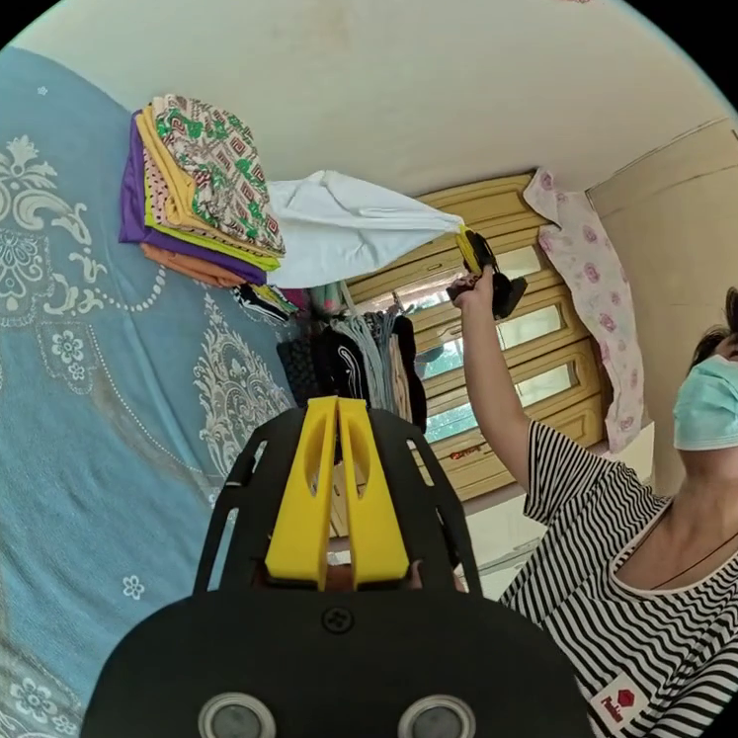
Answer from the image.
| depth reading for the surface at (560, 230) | 143.0 centimeters |
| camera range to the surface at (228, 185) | 41.1 centimeters |
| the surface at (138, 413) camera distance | 24.1 centimeters |
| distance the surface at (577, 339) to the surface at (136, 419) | 214.0 centimeters |
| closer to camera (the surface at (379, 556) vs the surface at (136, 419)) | the surface at (379, 556) |
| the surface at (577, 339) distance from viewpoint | 157.7 centimeters |
